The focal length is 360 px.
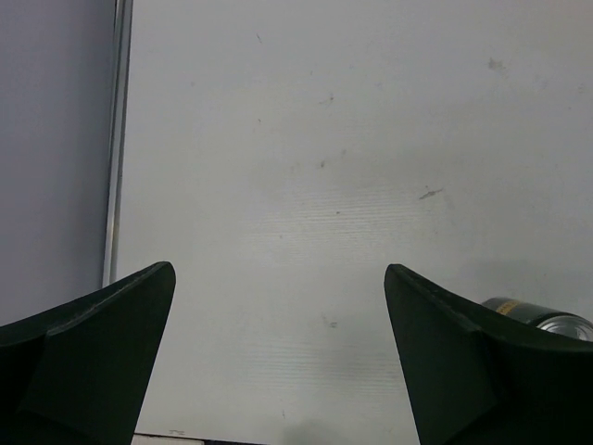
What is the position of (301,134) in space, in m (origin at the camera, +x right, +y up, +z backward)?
(0.011, 0.118, -0.459)

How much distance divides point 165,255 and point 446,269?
34.5 centimetres

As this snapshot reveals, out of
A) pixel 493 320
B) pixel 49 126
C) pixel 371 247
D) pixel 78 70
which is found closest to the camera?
pixel 493 320

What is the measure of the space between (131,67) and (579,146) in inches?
23.03

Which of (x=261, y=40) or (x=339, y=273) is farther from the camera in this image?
(x=261, y=40)

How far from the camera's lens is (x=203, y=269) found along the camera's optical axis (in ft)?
1.506

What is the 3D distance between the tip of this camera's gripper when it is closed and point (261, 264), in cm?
29.9

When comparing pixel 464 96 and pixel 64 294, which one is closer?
pixel 464 96

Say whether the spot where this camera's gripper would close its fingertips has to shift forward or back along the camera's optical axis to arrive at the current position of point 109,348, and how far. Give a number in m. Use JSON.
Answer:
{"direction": "back", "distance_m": 0.050}

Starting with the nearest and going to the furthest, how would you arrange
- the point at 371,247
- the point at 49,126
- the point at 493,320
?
the point at 493,320 → the point at 371,247 → the point at 49,126

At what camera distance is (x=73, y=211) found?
0.486 metres

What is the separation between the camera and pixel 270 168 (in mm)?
461

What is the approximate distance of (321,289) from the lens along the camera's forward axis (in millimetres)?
427

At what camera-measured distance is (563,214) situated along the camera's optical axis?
38.8 centimetres

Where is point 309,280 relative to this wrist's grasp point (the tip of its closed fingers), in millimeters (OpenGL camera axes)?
(25, -45, -282)

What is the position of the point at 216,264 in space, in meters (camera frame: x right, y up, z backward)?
(-0.096, -0.046, -0.457)

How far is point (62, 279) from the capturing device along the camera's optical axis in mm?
463

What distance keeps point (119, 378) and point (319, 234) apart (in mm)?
344

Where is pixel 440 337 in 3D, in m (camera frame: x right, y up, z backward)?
(0.038, -0.028, -0.093)

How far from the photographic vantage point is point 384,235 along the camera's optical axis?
422mm

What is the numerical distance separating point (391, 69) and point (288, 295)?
30.6 centimetres

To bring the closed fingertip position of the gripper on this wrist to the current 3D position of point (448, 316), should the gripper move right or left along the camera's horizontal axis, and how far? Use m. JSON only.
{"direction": "right", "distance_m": 0.044}

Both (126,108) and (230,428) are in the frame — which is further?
(126,108)

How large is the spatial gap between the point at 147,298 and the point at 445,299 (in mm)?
95

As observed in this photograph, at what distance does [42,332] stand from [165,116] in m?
0.475

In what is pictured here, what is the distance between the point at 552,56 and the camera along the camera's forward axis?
413 mm

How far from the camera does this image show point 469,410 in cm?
7.8
